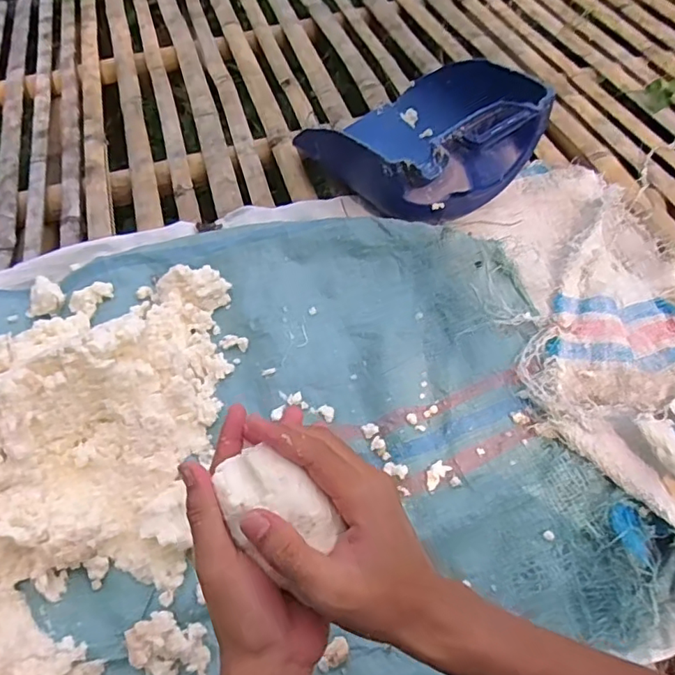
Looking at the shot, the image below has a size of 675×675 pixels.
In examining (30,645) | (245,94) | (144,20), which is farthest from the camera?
(144,20)

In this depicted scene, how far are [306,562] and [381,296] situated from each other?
488 millimetres

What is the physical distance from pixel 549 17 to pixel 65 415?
46.64 inches

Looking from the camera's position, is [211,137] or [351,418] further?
[211,137]

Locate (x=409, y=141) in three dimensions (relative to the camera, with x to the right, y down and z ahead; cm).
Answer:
(12.3, -33.3, 95.5)

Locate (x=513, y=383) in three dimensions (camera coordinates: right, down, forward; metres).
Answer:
(0.208, 0.055, 0.661)

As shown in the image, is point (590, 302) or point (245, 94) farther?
point (245, 94)

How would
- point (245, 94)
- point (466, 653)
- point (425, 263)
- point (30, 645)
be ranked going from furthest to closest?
point (245, 94) > point (425, 263) > point (30, 645) > point (466, 653)

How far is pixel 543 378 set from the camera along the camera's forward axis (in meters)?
0.656

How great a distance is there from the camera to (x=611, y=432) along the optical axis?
1.912 ft

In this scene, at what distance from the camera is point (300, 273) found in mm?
770

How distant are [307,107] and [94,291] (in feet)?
1.769

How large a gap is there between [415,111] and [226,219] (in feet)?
1.275

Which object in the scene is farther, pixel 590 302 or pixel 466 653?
pixel 590 302

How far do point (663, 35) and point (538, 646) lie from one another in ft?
4.036

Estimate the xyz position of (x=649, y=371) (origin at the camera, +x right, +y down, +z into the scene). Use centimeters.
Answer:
(36.2, 3.9, 65.0)

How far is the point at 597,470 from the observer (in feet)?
1.879

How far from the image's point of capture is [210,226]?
85.5 centimetres

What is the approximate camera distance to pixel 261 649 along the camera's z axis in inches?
12.39

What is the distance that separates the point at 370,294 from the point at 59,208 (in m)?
0.564

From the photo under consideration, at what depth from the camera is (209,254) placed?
31.53 inches

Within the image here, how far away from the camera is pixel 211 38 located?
1227 millimetres

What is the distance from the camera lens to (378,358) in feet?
2.307
